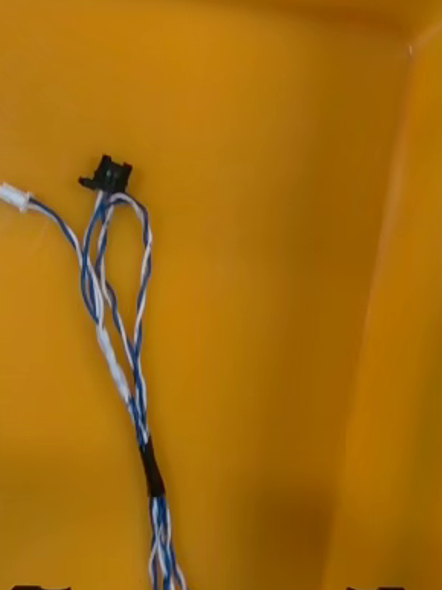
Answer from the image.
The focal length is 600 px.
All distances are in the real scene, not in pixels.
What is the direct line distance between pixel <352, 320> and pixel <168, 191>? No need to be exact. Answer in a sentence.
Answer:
I'd say 66 mm.
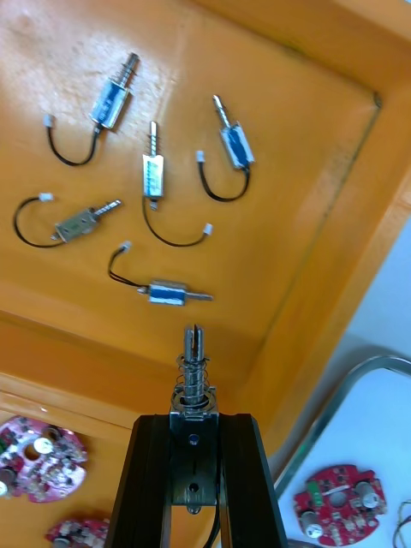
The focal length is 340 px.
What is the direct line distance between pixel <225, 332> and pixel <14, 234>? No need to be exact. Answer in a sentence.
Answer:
I'd say 192 mm.
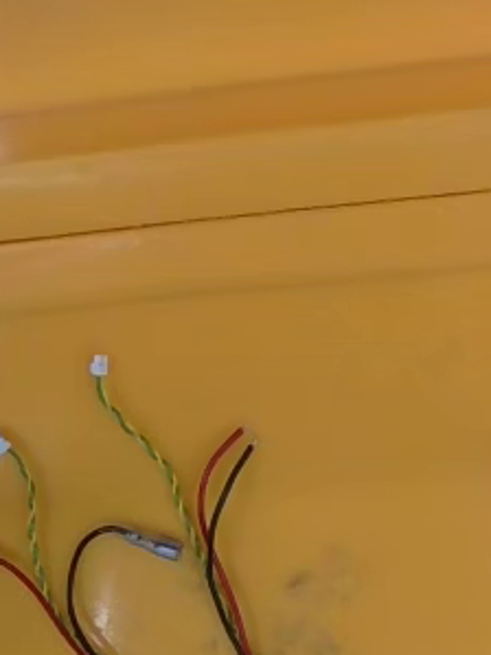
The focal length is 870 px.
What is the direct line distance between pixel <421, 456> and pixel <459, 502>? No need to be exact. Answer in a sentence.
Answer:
I'd say 20 mm.
